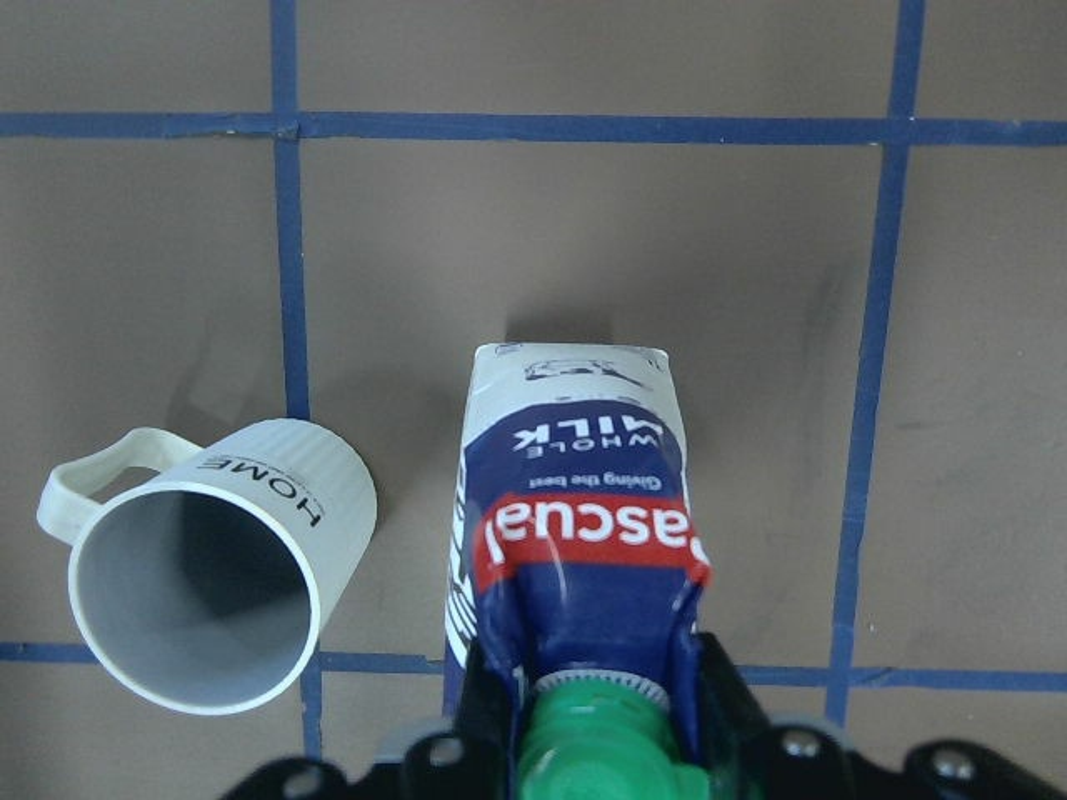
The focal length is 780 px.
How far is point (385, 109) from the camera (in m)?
0.306
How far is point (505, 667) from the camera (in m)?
0.138
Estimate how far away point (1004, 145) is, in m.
0.301
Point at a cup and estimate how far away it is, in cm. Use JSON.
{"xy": [209, 574], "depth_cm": 32.1}
